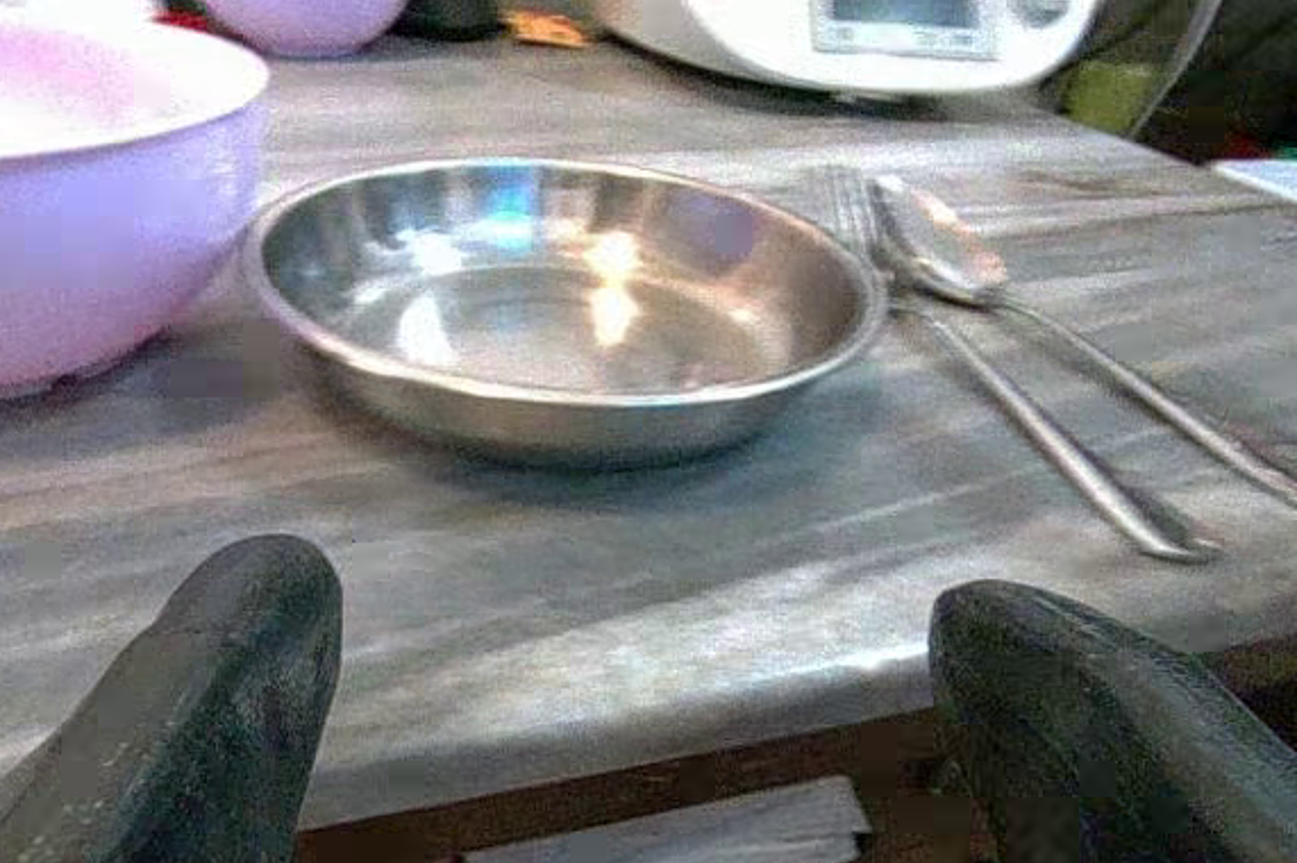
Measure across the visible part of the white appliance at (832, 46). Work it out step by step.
True size ≈ 25.0 cm
Endpoints: (643, 46), (1075, 46)
Size in pixels = 1075 - 643 = 432 px
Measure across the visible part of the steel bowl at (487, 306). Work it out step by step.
True size ≈ 14.0 cm
Endpoints: (254, 290), (873, 334)
Size in pixels = √((873 - 254)² + (334 - 290)²) = 621 px
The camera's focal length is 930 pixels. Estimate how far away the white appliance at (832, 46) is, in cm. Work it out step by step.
Distance = focal length × true size / size in pixels = 930 × 25.0 / 432 = 53.8 cm
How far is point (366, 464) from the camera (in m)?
0.204
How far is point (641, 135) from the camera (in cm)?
42.8
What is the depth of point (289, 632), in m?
0.084
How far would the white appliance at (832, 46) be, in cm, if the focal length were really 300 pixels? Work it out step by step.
Distance = focal length × true size / size in pixels = 300 × 25.0 / 432 = 17.4 cm
